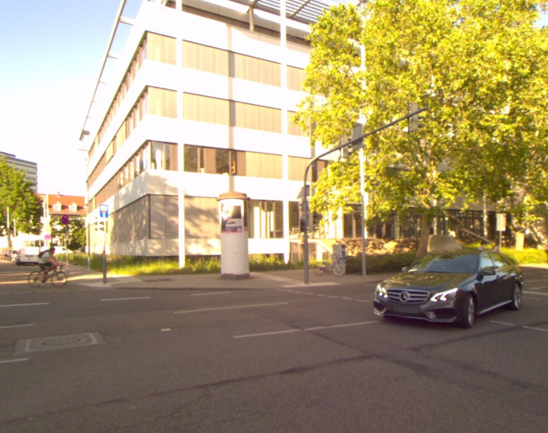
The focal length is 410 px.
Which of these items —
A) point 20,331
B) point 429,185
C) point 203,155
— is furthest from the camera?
point 203,155

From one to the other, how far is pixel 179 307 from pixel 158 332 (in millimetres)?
3625

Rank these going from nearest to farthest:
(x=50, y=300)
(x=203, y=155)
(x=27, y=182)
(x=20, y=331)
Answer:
1. (x=20, y=331)
2. (x=50, y=300)
3. (x=203, y=155)
4. (x=27, y=182)

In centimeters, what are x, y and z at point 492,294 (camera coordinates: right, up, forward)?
(458, -163, 829)

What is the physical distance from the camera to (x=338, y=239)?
36269mm

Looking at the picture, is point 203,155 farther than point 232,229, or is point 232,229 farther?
point 203,155

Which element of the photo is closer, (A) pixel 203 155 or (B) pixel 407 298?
(B) pixel 407 298

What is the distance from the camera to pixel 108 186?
48742mm

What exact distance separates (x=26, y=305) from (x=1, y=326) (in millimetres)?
3858

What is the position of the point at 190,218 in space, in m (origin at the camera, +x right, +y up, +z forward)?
(-5.98, -0.20, 30.05)

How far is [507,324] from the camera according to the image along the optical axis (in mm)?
8512

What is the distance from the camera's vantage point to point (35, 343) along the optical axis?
24.3 ft

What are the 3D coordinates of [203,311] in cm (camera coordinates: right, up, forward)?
(-186, -253, 1084)

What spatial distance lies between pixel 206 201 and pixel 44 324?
2159 cm

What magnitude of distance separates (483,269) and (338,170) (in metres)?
15.0

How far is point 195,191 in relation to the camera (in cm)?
3020

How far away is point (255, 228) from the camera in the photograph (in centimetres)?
3342

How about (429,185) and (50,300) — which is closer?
(50,300)

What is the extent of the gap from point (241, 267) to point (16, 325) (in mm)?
11034

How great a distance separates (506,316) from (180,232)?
2364 cm

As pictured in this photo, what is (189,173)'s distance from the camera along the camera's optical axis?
98.7 feet

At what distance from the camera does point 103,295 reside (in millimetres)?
15535

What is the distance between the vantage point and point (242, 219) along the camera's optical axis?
64.4 ft
